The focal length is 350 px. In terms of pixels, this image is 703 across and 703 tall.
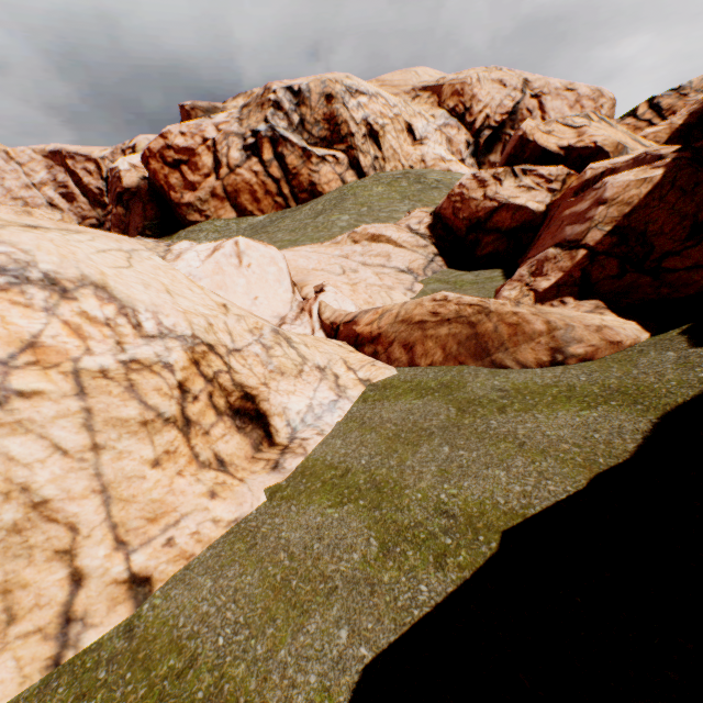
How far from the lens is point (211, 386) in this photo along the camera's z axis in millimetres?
6340

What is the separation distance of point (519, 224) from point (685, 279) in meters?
8.88

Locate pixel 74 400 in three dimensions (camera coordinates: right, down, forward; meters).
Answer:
(-3.78, 0.67, 4.79)

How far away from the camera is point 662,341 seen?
658cm

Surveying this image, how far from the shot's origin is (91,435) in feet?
15.9

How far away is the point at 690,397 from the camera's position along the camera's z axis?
16.5 ft

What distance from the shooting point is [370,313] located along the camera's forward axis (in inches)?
418

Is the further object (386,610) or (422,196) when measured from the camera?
(422,196)

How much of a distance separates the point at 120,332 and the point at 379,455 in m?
4.68

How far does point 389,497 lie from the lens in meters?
5.26

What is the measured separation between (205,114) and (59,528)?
6878cm

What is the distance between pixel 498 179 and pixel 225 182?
3388 cm

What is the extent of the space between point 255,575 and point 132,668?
152 cm

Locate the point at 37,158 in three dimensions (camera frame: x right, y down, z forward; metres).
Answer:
(-52.08, -32.02, 58.38)

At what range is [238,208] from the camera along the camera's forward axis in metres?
41.6

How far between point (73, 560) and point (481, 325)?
27.4 feet

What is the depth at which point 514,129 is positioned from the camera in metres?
54.9

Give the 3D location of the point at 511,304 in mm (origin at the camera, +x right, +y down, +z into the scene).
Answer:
(3929, -1148, 8641)

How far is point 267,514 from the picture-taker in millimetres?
5566

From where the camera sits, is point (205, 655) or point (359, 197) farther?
point (359, 197)

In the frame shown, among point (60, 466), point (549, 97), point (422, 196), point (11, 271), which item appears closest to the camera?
point (60, 466)

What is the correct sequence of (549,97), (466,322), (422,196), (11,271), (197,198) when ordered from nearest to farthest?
(11,271) < (466,322) < (422,196) < (197,198) < (549,97)

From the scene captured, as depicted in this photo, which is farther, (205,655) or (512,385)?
(512,385)
